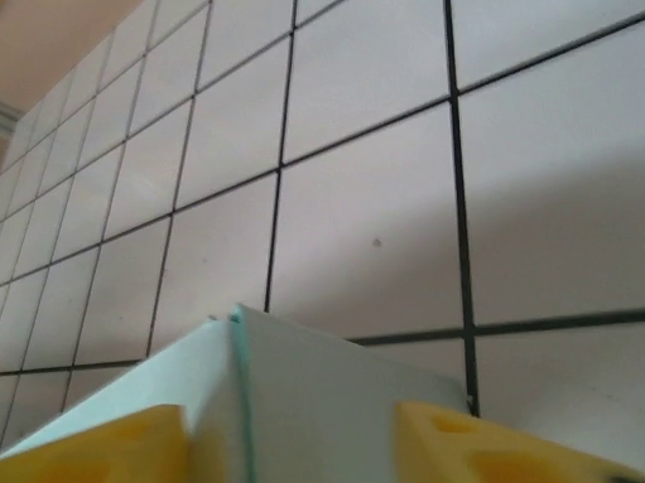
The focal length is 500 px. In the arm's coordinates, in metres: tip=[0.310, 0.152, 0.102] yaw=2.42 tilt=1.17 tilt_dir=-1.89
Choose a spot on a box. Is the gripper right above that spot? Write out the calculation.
Box: pixel (340, 430)
Where the gripper would land: (288, 430)
Offset right in the picture ≈ 0.000 m
Offset up in the picture ≈ 0.001 m
Picture right, in the arm's axes = (cos(yaw), sin(yaw)) = (cos(2.42), sin(2.42)) = (-0.751, 0.661)
Picture up, in the arm's axes = (-sin(yaw), cos(yaw)) = (-0.661, -0.751)
Move = offset right × picture right + offset up × picture up = 0.000 × (-0.751, 0.661) + 0.001 × (-0.661, -0.751) = (-0.001, -0.001) m
Goal = tip + move = (0.310, 0.152) + (-0.001, -0.001) = (0.309, 0.151) m
Length of the move = √((-0.001)² + (-0.001)²) = 0.001 m
Lined up (within 0.02 m)? 0.001 < 0.02, so yes
